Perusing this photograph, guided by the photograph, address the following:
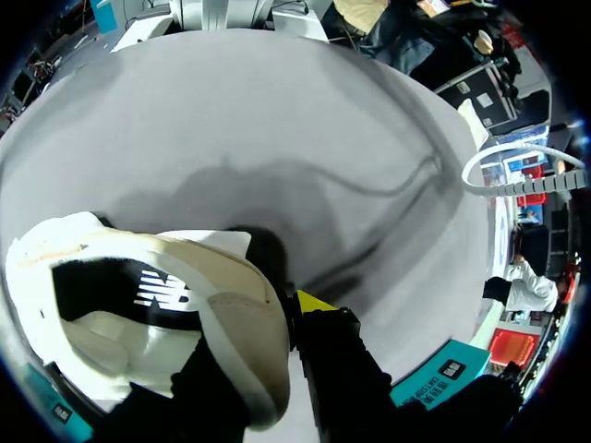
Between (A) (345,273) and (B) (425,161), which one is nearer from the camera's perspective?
(A) (345,273)

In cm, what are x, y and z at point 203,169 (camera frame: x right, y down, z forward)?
(-7.8, -4.7, 16.3)

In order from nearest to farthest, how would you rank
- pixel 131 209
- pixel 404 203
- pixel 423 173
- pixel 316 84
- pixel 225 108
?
pixel 131 209 < pixel 225 108 < pixel 316 84 < pixel 404 203 < pixel 423 173

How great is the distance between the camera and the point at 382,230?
8.59 inches

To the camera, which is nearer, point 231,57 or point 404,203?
point 231,57

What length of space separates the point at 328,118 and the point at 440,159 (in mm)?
258

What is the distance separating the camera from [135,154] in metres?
0.14

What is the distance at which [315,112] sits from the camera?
0.20m

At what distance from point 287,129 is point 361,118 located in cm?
11.0

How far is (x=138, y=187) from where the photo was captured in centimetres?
14.3

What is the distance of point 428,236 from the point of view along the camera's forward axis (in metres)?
0.25

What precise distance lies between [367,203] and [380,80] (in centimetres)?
23.4

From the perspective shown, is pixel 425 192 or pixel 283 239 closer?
pixel 283 239

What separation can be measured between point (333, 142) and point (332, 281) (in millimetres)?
153

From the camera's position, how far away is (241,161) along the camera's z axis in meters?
0.17

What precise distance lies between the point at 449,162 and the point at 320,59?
1.045 ft

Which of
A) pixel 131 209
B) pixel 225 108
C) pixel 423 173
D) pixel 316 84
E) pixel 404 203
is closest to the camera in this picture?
pixel 131 209

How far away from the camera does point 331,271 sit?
0.638 ft

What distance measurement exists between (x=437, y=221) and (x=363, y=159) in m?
0.18

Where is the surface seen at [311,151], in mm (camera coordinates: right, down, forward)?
(24, -73, 196)

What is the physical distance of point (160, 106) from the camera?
0.15m

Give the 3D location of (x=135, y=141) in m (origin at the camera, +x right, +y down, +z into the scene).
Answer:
(-0.157, -0.081, 0.141)

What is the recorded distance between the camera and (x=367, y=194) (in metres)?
0.21
